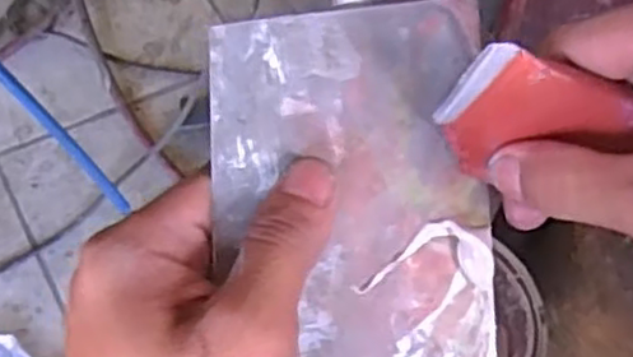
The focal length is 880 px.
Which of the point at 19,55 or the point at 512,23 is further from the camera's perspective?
the point at 19,55

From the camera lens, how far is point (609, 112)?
0.274 m

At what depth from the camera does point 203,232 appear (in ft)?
0.814

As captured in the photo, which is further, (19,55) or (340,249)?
(19,55)

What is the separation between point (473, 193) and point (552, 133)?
1.24 inches

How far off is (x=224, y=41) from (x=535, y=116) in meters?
0.102

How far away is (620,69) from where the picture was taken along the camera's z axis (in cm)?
26.4

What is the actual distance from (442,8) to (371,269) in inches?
3.56

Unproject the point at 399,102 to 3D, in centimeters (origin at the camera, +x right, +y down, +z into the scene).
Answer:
(2.6, -2.4, 28.5)

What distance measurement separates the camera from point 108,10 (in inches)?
41.85

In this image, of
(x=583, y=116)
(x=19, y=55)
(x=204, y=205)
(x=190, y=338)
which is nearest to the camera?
(x=190, y=338)

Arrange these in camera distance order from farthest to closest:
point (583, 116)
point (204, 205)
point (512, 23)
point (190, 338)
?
point (512, 23), point (583, 116), point (204, 205), point (190, 338)

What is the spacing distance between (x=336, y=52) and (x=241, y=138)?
4.3 cm

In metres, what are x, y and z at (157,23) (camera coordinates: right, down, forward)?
(-0.192, -0.186, 1.063)

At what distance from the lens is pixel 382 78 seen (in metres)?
0.284

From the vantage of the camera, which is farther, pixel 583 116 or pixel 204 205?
pixel 583 116

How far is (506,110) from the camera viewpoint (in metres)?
0.287

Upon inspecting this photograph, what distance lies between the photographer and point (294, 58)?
10.61 inches

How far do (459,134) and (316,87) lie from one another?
53mm

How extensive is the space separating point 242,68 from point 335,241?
5.9 cm

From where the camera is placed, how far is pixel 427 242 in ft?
0.940

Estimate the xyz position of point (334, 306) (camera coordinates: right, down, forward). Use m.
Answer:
(0.005, 0.039, 0.269)

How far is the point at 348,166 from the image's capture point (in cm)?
27.5
